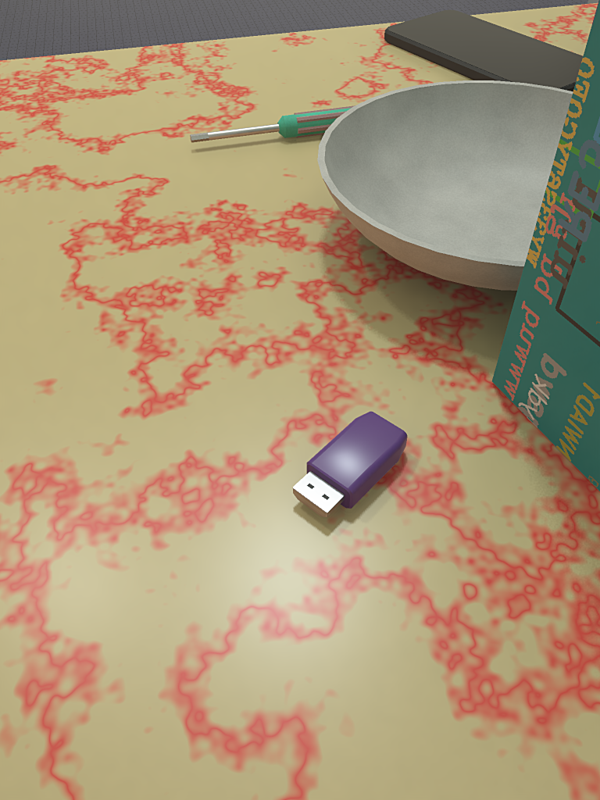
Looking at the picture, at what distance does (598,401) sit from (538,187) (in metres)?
0.17

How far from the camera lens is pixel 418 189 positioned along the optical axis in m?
0.34

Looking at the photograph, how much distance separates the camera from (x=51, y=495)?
216mm

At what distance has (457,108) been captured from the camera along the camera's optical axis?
0.34 meters

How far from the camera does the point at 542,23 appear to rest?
50.7 centimetres

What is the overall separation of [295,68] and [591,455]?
357 mm

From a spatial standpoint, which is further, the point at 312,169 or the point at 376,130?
the point at 312,169

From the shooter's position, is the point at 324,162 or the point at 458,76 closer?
the point at 324,162

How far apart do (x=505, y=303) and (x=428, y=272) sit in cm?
4.0

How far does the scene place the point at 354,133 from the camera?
1.055 ft

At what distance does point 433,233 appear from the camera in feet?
1.01

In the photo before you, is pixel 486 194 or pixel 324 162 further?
pixel 486 194

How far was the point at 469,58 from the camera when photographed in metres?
0.44

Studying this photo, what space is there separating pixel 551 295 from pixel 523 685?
0.366 ft

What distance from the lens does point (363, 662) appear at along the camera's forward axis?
0.18 m

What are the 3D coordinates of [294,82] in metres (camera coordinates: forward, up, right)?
(0.438, 0.209, -0.004)

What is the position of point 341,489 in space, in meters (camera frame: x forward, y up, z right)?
(0.205, -0.028, 0.013)

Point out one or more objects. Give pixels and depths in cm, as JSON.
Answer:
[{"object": "bowl", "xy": [448, 174], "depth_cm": 34.2}, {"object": "plug", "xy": [351, 464], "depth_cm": 21.0}]
